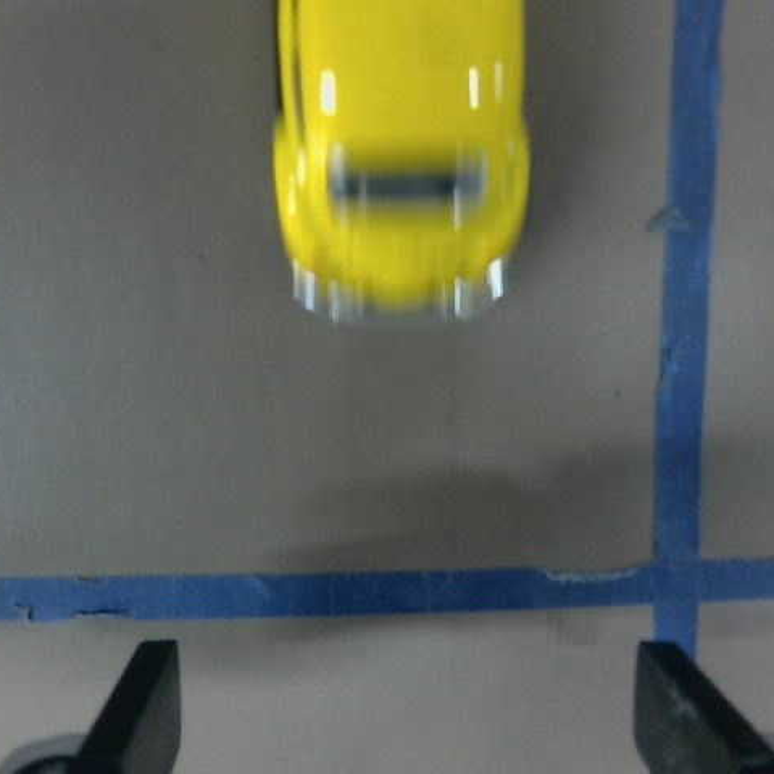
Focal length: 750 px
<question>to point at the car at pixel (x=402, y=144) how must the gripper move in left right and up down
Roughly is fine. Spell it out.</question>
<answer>Left zero centimetres; up ten centimetres.</answer>
